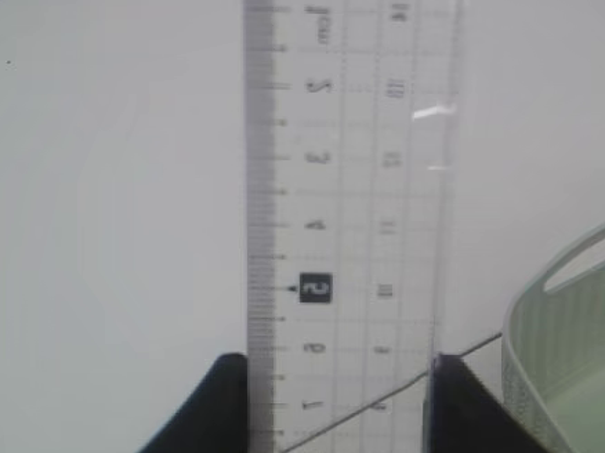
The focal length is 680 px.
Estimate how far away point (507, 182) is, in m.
0.472
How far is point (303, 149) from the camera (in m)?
0.106
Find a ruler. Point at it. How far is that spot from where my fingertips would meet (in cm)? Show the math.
Where the fingertips would meet: pixel (340, 405), depth ≈ 12.0 cm
Ruler: pixel (347, 194), depth ≈ 10.7 cm
Ahead = object depth - fingertip depth = 10.7 - 12.0 = -1.3 cm
Right of the fingertips ≈ 0.1 cm
Down from the fingertips ≈ -3.7 cm
Total distance = sqrt(ahead^2 + right^2 + down^2) = sqrt((-1.3)^2 + 0.1^2 + (-3.7)^2) = 3.9 cm
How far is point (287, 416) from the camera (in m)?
0.116
